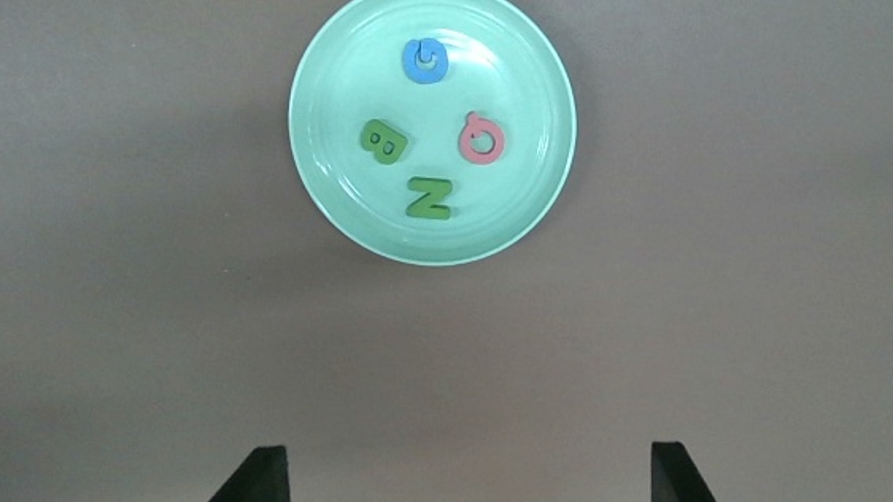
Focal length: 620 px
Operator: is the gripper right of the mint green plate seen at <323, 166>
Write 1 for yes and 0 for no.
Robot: 1
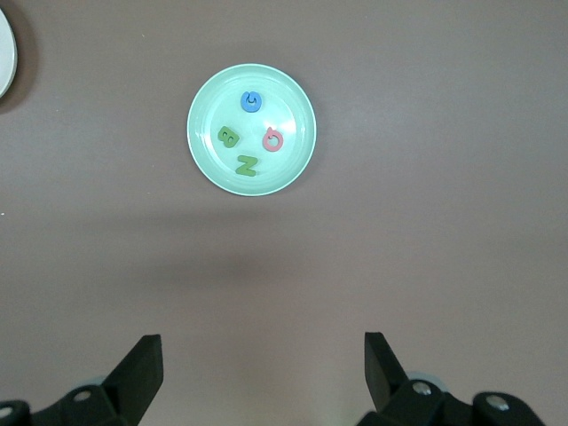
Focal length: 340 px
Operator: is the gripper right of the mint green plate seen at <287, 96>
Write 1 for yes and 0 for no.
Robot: 0
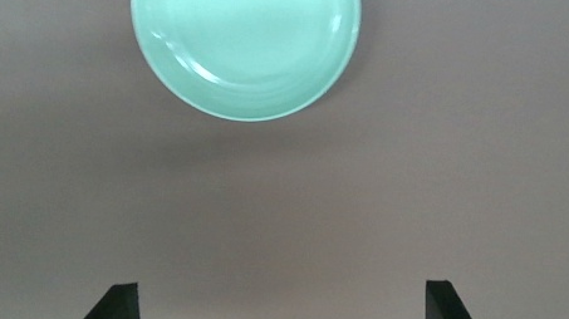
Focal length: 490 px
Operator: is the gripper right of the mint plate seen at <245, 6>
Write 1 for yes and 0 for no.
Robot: 1
